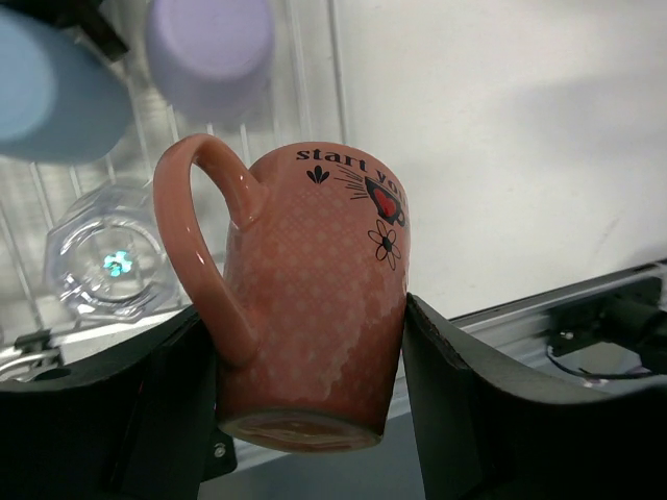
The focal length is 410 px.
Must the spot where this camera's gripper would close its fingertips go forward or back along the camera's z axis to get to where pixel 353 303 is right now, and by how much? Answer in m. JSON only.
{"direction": "back", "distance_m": 0.039}

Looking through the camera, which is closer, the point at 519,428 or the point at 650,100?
the point at 519,428

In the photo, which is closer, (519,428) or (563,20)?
(519,428)

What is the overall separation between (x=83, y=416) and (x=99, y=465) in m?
0.012

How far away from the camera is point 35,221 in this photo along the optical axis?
30.8cm

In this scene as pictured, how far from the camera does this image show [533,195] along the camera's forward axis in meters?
0.468

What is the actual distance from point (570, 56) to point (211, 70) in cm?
42.5

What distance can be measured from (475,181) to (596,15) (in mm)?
226

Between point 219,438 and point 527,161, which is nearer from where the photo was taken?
point 219,438

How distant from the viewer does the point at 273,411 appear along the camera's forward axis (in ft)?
0.322

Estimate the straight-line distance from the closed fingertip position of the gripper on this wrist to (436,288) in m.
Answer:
0.327

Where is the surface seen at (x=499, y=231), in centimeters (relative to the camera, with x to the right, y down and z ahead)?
(19.1, -2.4, 46.4)

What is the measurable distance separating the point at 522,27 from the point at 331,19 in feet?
0.679

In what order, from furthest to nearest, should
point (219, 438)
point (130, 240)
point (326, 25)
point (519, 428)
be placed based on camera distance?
point (219, 438), point (326, 25), point (130, 240), point (519, 428)

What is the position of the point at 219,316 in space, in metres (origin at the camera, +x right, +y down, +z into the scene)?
(-0.028, 0.016, 0.100)

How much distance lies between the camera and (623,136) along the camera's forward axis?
49.5cm

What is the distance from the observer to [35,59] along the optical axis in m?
0.166

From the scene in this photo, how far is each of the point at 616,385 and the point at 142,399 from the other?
0.673 metres

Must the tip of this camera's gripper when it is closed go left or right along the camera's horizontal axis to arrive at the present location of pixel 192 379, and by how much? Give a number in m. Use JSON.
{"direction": "left", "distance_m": 0.030}

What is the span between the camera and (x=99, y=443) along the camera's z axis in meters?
0.064

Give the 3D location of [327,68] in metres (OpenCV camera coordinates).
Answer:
(-0.004, -0.162, 0.356)

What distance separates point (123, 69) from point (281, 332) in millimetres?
294

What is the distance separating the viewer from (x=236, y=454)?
1.353 ft

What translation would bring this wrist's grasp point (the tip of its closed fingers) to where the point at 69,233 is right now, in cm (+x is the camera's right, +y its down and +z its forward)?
(-12.5, -2.7, 5.3)

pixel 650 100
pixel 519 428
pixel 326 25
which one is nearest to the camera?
pixel 519 428

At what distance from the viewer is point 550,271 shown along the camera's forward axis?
506 millimetres

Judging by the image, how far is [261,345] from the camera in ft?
0.340
